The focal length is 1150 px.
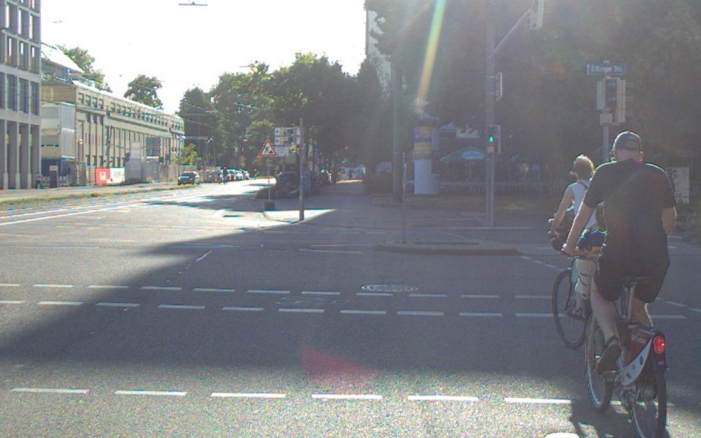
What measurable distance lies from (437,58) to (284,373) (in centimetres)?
3586

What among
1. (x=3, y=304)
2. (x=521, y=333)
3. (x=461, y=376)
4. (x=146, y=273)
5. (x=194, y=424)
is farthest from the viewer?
(x=146, y=273)

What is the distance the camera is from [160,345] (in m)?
10.3

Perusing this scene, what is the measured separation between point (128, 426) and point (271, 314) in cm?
569

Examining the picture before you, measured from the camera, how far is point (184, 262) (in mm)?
18641

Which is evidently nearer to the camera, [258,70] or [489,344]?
[489,344]

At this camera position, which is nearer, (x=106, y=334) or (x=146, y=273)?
(x=106, y=334)

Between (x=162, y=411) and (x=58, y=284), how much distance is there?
8.12m

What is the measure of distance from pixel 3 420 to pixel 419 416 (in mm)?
2634

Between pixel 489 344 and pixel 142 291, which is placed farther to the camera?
pixel 142 291

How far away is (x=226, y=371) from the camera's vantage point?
359 inches

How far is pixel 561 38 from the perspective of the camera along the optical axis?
40471mm

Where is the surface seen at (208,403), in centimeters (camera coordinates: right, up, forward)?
(-98, -121, 802)

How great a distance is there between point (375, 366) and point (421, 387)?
95 cm

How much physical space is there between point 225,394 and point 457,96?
3483 centimetres

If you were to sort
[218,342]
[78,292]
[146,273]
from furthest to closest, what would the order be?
[146,273], [78,292], [218,342]

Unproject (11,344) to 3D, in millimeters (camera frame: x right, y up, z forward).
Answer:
(-2952, -1040, 10220)

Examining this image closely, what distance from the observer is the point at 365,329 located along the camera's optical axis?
11.6 m

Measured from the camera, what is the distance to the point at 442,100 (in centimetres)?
4264

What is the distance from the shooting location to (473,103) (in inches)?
1668

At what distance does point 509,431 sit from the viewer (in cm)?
690

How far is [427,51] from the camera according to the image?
4361cm

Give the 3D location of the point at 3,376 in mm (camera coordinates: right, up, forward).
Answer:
(-2581, -1111, 8727)
